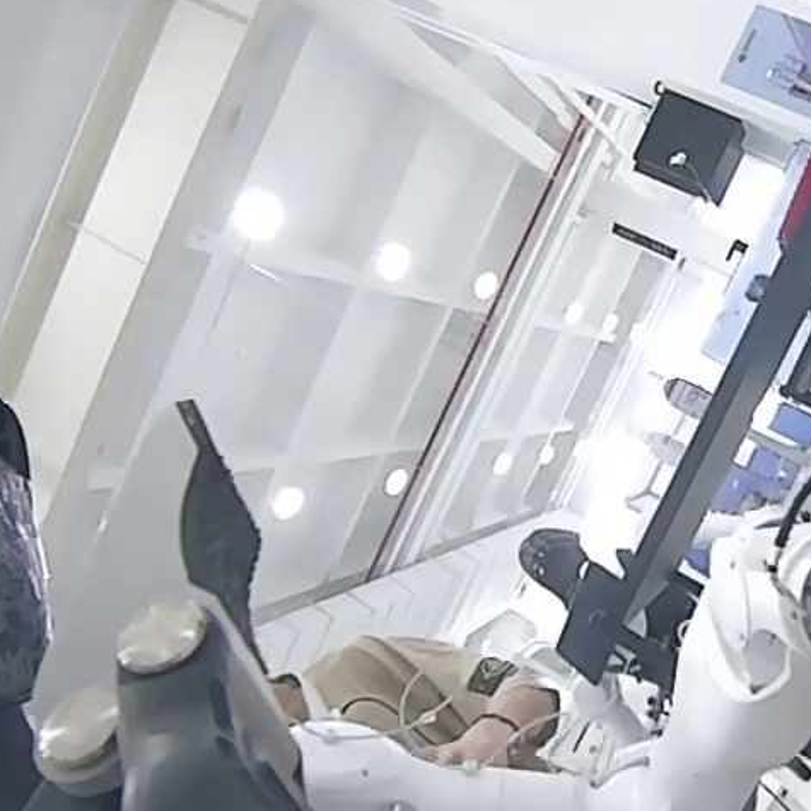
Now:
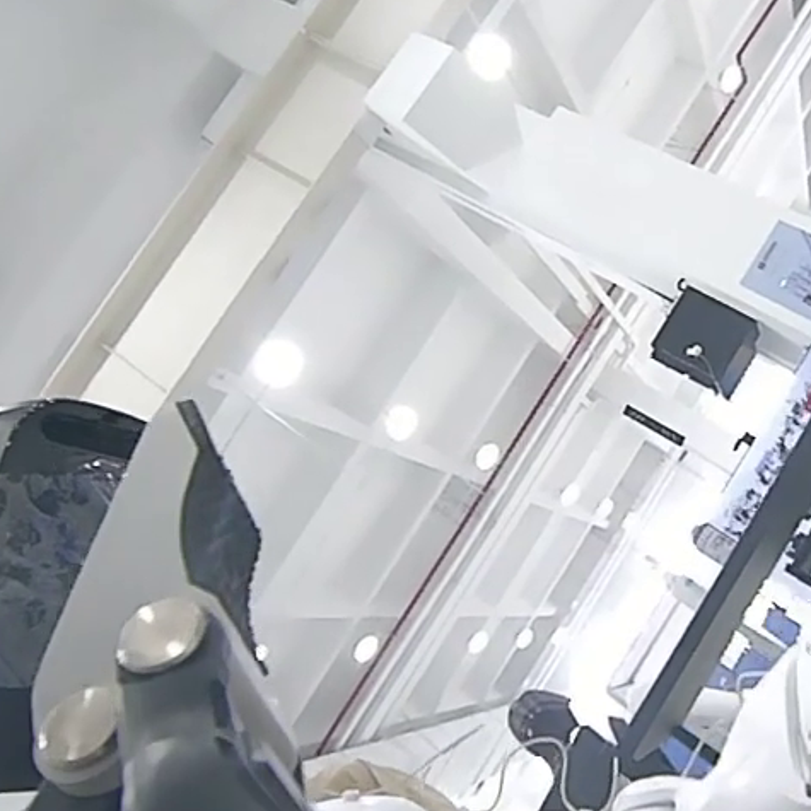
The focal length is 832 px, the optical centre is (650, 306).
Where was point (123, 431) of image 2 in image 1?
out of view
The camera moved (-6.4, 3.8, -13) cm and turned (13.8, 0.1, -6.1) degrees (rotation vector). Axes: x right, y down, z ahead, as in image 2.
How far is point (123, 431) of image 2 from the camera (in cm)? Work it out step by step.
Match in image 1: out of view, so can't triangulate
Estimated depth ≈ 60.9 cm
